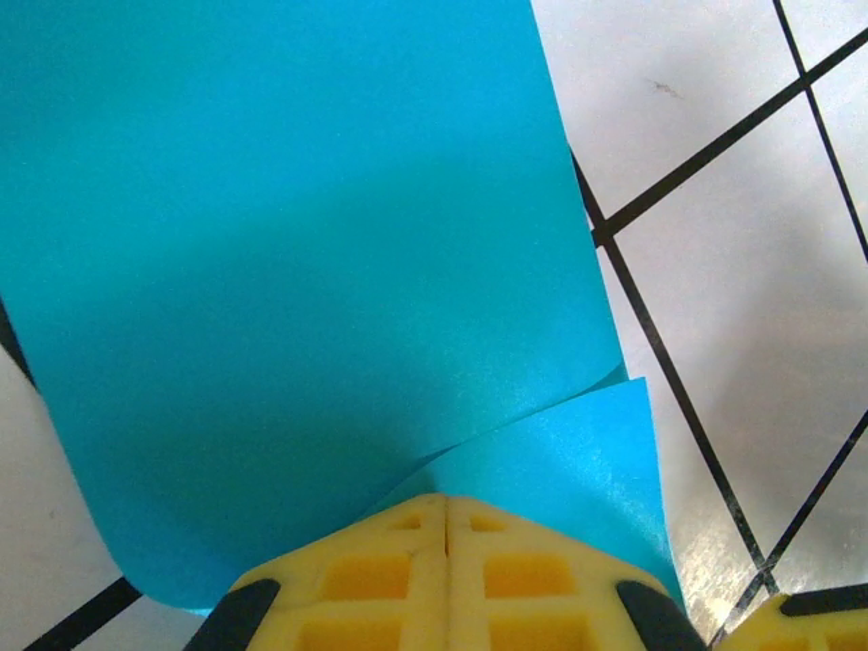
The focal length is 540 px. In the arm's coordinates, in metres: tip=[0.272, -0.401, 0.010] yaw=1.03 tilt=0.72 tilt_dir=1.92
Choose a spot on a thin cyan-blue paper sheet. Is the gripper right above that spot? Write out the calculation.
Thin cyan-blue paper sheet: at (300, 261)
Spot straight below the gripper: (433, 521)
Offset right in the image ≈ -0.025 m
Offset up in the image ≈ 0.045 m
Image right, in the arm's axes = (cos(yaw), sin(yaw)) = (cos(1.03), sin(1.03)) = (0.515, 0.857)
Image up, in the arm's axes = (-sin(yaw), cos(yaw)) = (-0.857, 0.515)
Move = offset right × image right + offset up × image up = -0.025 × (0.515, 0.857) + 0.045 × (-0.857, 0.515) = (-0.051, 0.002) m
New position = tip + move = (0.272, -0.401) + (-0.051, 0.002) = (0.221, -0.399) m
Length of the move = √((-0.051)² + 0.002²) = 0.051 m
Lined up (within 0.02 m)? 0.051 ≥ 0.02, so no
